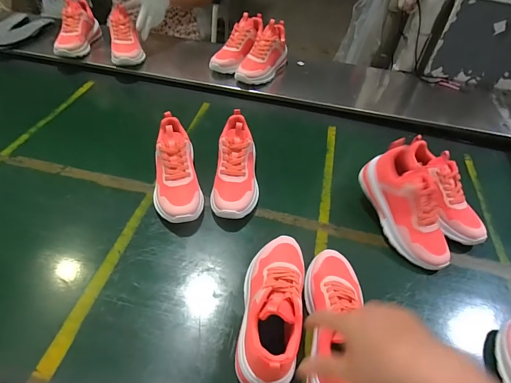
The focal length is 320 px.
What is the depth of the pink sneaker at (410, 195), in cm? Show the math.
Edge pixels: (382, 154), (439, 270)
True span across the view ≈ 24.5 cm
Apparent span = √((439 − 382)² + (270 − 154)²) = 129 px
Distance = focal length × true span / apparent span = 320 × 24.5 / 129 = 60.8 cm
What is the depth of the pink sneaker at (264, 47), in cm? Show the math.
Edge pixels: (283, 20), (243, 83)
True span across the view ≈ 21.2 cm
Apparent span = √((283 − 243)² + (83 − 20)²) = 75 px
Distance = focal length × true span / apparent span = 320 × 21.2 / 75 = 90.5 cm
